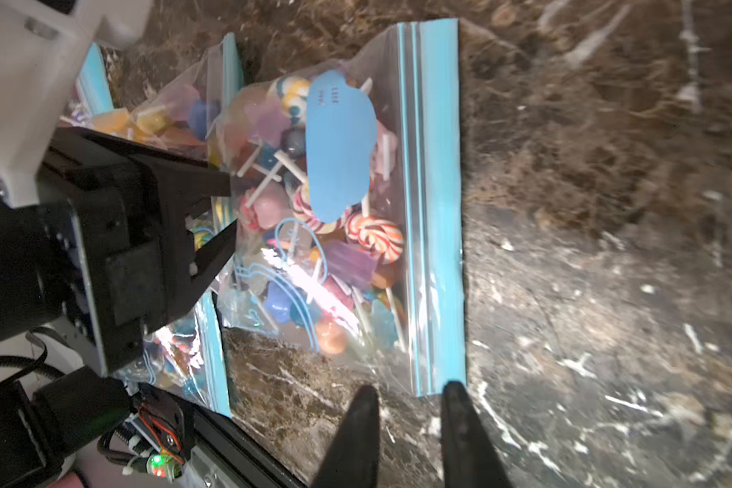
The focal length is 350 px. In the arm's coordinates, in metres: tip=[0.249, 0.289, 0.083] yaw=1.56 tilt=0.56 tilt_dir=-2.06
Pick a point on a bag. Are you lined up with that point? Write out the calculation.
Bag: at (343, 290)
Where the gripper would land: (490, 289)
Gap right in the picture ≈ -0.063 m
Gap up in the picture ≈ -0.006 m
Picture right, in the arm's axes = (cos(yaw), sin(yaw)) = (cos(1.56), sin(1.56)) = (0.011, 1.000)
Picture up, in the arm's axes = (-sin(yaw), cos(yaw)) = (-1.000, 0.011)
Move = gap right × picture right + gap up × picture up = -0.063 × (0.011, 1.000) + (-0.006) × (-1.000, 0.011) = (0.005, -0.063) m
Goal = tip + move = (0.249, 0.289) + (0.005, -0.063) = (0.254, 0.226) m
Distance to move = √(0.005² + (-0.063)²) = 0.063 m
Lined up (within 0.02 m)? 0.063 ≥ 0.02, so no
